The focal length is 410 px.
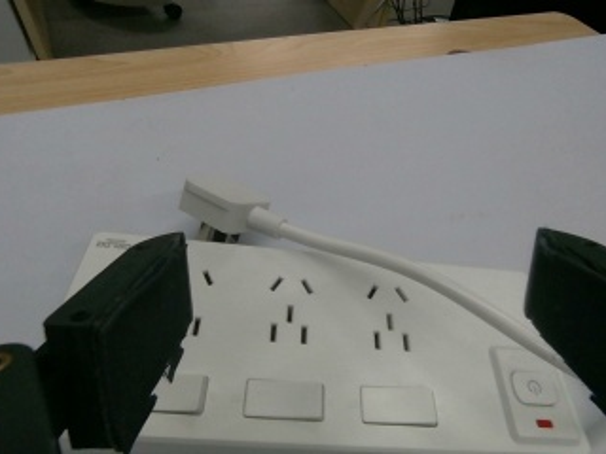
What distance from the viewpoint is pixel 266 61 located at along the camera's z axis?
38.6 centimetres

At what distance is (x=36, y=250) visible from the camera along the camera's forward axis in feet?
0.69

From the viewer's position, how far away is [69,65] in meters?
0.35

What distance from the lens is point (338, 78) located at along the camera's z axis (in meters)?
0.34

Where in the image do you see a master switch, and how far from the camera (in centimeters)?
(534,388), 16.6 centimeters

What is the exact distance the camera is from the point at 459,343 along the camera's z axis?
0.582 ft

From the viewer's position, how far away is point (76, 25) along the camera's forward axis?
153.1 cm

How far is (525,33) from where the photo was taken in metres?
0.49

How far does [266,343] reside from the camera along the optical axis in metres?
0.17

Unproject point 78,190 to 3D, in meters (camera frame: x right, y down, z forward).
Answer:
(-0.129, -0.021, 0.239)

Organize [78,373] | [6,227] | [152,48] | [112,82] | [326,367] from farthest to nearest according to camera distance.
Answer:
[152,48] > [112,82] > [6,227] > [326,367] > [78,373]

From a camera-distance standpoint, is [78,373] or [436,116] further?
[436,116]

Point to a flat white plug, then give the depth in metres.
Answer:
(222, 205), 0.192 metres

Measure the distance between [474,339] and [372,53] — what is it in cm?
33.0

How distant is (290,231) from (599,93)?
374 mm

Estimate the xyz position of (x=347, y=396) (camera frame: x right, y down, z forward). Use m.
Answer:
(0.017, 0.066, 0.158)

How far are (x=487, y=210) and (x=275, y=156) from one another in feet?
0.47

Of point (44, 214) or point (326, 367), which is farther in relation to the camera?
point (44, 214)

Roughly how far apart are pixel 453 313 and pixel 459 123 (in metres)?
0.19
